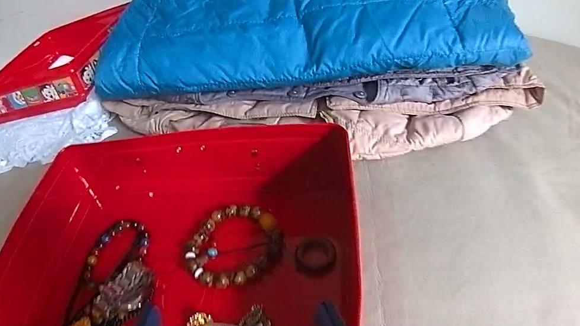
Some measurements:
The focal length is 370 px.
Which side edge of the image, right or left, would the jewelry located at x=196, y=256 reach if pushed sideways along the longest route out? -> Right.
Would tapping the red box located at x=50, y=77 from the left move it closer to the middle of the image? -> Yes.
Does the jewelry fall inside the left half of the frame? -> Yes.
